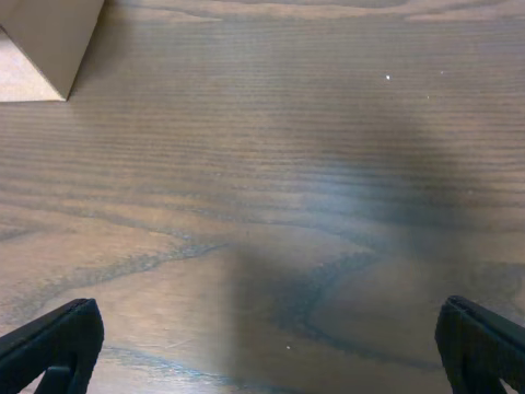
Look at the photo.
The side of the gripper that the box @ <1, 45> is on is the left.
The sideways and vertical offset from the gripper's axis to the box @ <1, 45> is 0.155 meters left and 0.066 meters up.
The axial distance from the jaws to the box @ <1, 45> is 0.148 meters.
